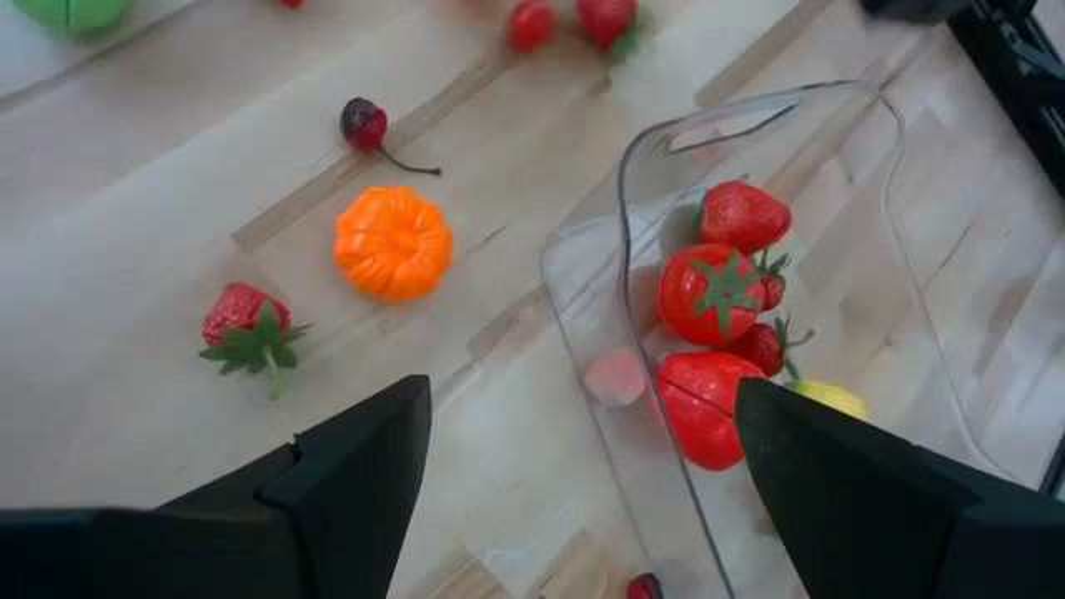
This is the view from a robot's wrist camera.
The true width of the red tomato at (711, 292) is 2.1 in.
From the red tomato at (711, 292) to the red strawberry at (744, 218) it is 2.2 in.
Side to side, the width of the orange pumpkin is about 1.9 in.
